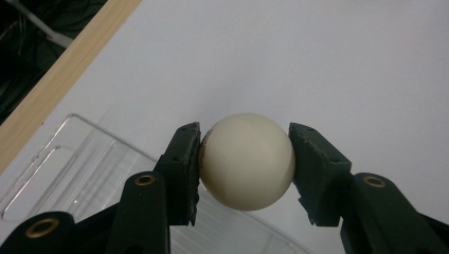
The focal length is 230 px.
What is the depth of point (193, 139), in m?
0.090
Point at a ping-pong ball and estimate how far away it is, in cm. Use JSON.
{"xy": [247, 153], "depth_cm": 8.3}
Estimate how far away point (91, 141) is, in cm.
30.9
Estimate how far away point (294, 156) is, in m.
0.094
